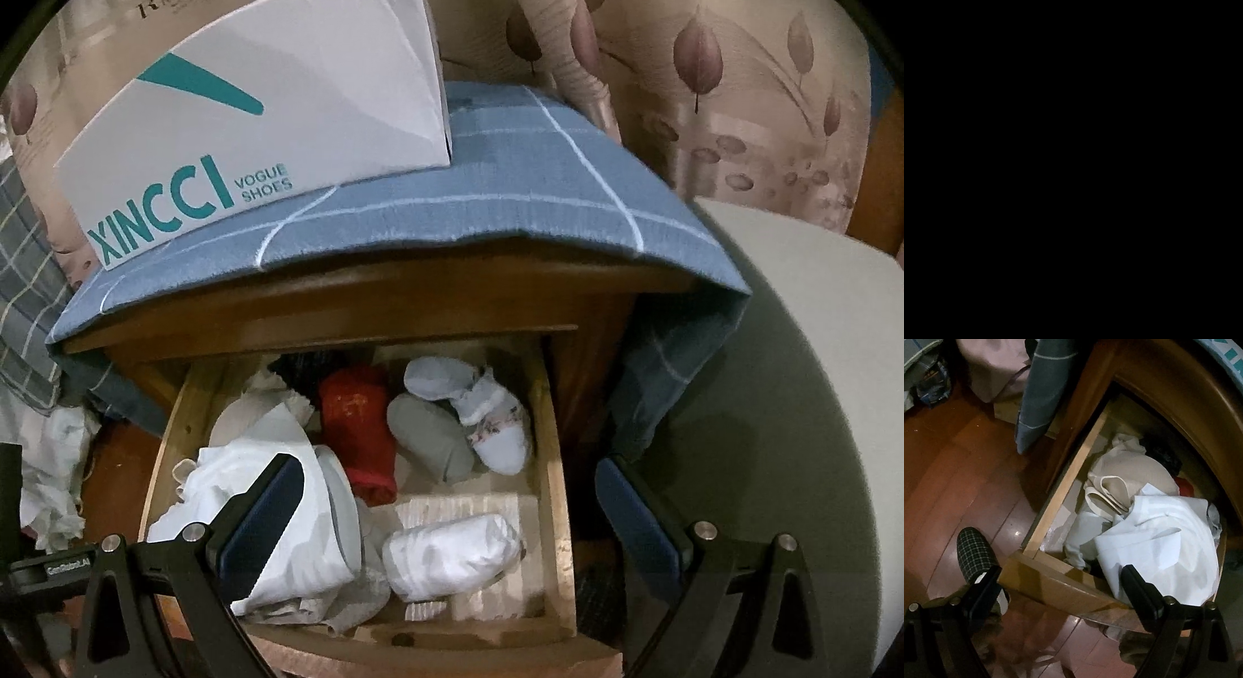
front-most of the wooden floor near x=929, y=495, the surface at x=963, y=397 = the wooden floor near x=929, y=495
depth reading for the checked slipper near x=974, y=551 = 0.341 metres
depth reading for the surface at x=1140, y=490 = 0.191 metres
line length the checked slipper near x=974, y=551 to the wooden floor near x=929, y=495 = 0.268 metres
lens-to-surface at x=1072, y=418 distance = 0.201 metres
